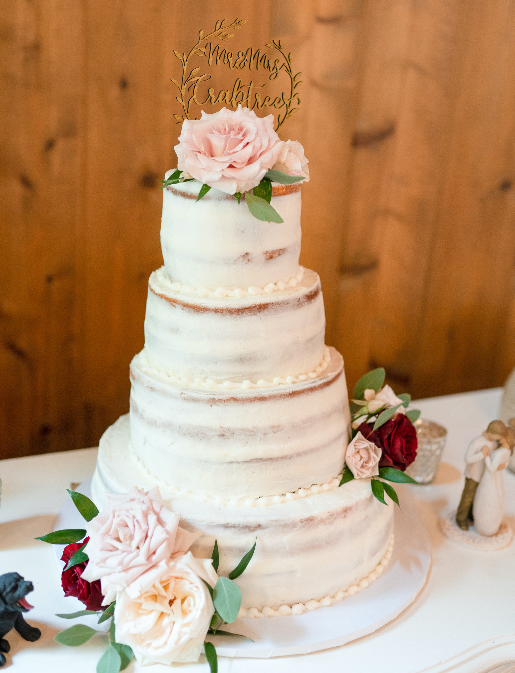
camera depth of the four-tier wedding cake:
3.6 feet
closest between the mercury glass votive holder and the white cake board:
the white cake board
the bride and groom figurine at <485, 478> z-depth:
4.2 feet
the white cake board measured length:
1.3 feet
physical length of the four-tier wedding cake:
1.8 feet
